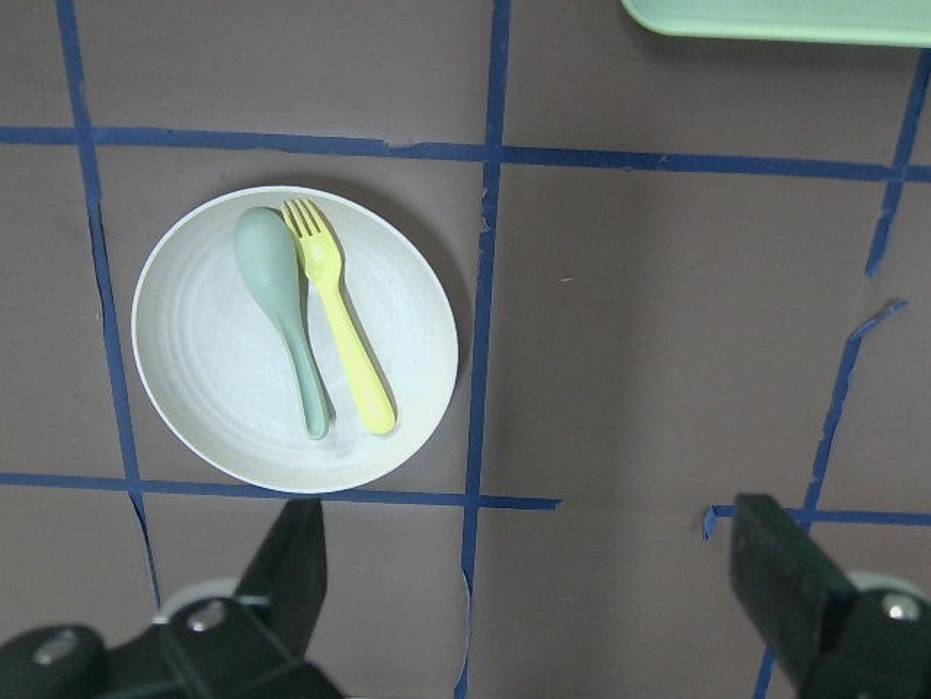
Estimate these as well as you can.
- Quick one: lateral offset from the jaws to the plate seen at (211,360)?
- Left: 19.2cm.
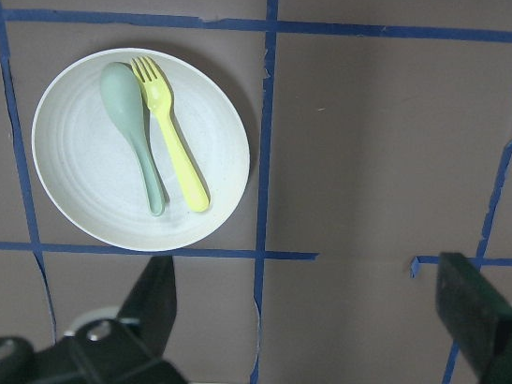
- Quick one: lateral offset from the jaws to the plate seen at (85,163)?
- Left: 20.2cm.
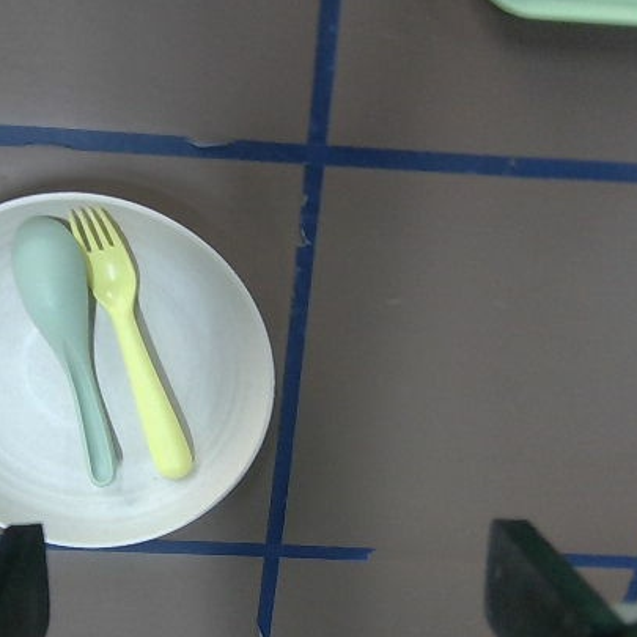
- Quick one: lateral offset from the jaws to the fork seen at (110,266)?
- Left: 6.8cm.
